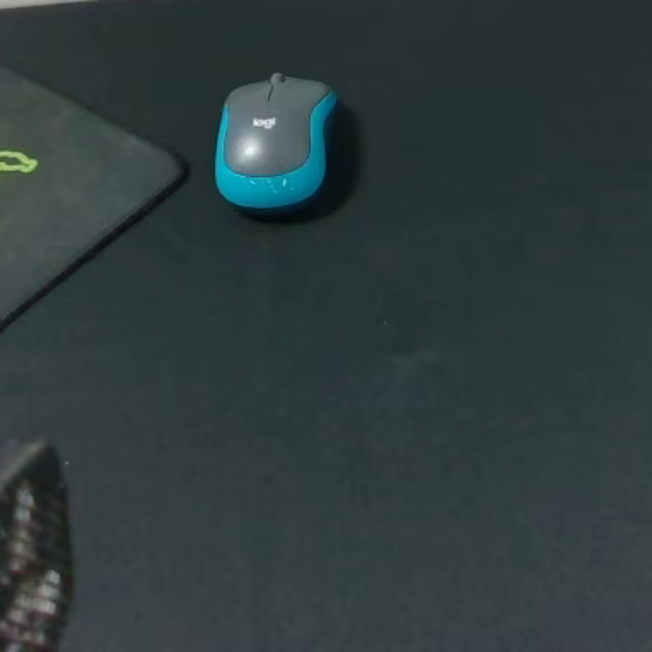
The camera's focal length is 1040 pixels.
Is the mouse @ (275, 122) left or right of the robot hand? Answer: left
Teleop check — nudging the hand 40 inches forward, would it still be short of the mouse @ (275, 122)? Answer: no
